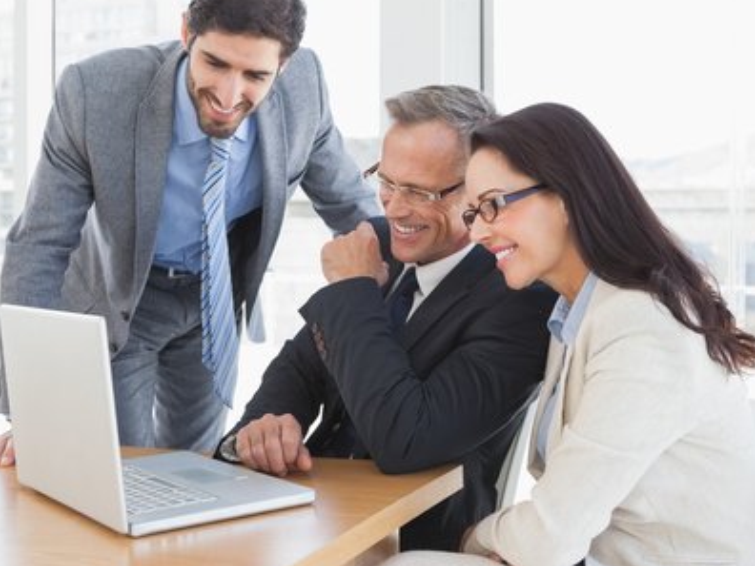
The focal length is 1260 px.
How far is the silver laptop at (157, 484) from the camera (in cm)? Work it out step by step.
Edges: (1, 304), (260, 514)
Actual span: about 38.4 cm
Span in pixels = sqrt((260 - 1)^2 + (514 - 304)^2) = 333 px
Distance from the camera = focal length * actual span / span in pixels = 1260 * 38.4 / 333 = 145.3 cm
